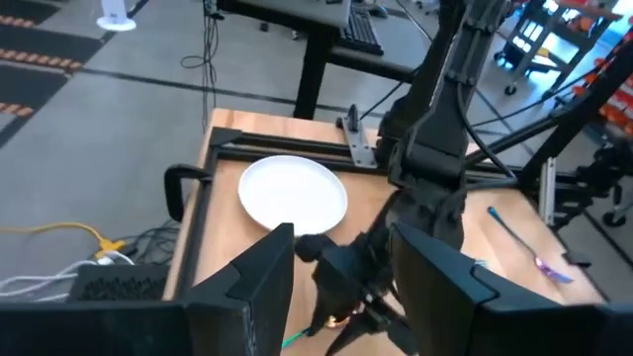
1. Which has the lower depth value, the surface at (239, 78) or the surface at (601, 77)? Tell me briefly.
The surface at (601, 77), it seems.
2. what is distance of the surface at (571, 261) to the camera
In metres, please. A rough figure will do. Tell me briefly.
0.64 m or so.
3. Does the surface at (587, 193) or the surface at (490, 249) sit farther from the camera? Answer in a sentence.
The surface at (587, 193) is deeper.
